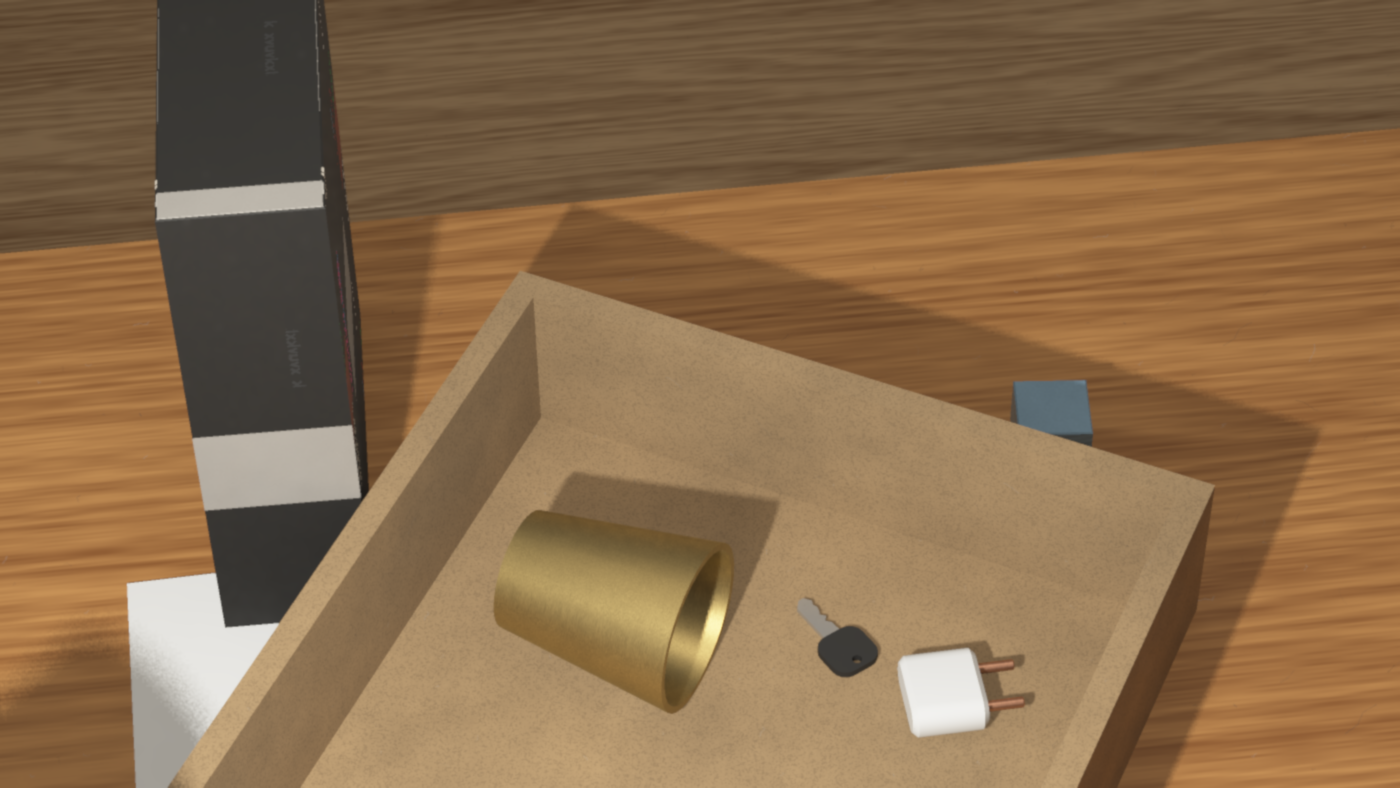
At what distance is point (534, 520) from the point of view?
52.69 inches

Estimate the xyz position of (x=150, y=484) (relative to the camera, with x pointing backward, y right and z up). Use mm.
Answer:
(-1437, -230, -38)

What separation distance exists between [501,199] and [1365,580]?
148.8cm

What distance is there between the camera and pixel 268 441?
1303 millimetres

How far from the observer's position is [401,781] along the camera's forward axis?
132.5 centimetres

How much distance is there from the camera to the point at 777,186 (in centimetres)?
155.9

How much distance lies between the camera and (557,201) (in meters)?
2.796

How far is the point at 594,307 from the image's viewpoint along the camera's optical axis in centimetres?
140.1

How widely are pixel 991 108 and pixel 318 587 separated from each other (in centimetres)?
164.7

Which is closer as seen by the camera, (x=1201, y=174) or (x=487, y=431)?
(x=487, y=431)

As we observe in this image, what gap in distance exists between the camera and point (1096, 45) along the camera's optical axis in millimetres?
2923

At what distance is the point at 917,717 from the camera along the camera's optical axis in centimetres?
132.6

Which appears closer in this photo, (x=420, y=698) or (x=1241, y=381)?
(x=420, y=698)

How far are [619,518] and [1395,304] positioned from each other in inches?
14.19

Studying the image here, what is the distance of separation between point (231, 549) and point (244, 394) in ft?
0.288

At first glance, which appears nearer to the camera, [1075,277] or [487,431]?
[487,431]

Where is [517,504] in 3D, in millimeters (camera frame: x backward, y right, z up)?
(-1423, -76, -46)

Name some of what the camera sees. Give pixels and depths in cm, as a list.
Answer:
- key [839, 643]: 136.6 cm
- box [260, 288]: 124.5 cm
